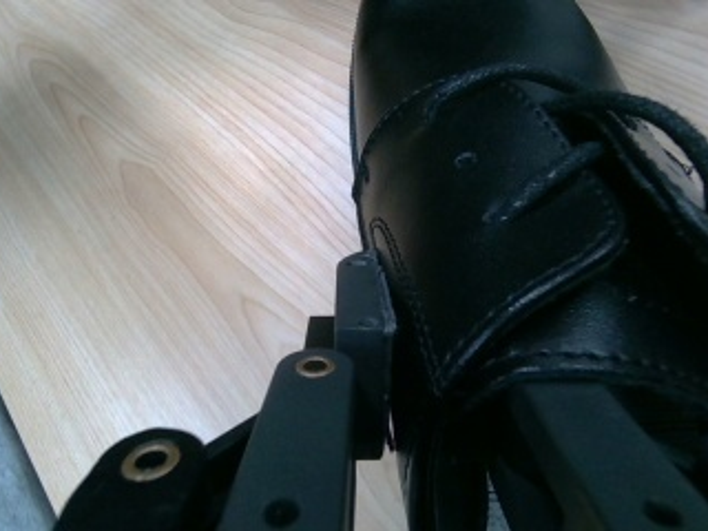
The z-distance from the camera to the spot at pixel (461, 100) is 10 centimeters.
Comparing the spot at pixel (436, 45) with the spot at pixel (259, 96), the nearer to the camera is the spot at pixel (436, 45).
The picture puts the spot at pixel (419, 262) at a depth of 9 centimeters.
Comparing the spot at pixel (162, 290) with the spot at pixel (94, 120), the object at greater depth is the spot at pixel (94, 120).
